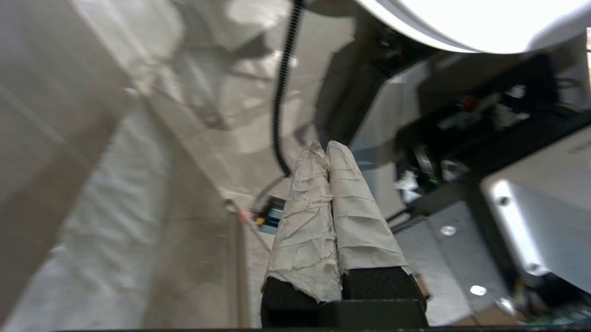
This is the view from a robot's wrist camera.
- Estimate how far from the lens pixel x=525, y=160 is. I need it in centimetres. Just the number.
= 33.3
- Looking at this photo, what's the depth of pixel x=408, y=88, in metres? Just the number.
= 0.458
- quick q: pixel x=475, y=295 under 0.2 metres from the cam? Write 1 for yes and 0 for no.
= 0
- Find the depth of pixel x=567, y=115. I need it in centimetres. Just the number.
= 40.0
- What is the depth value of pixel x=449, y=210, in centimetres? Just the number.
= 34.6
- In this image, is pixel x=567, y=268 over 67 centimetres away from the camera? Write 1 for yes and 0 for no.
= 0
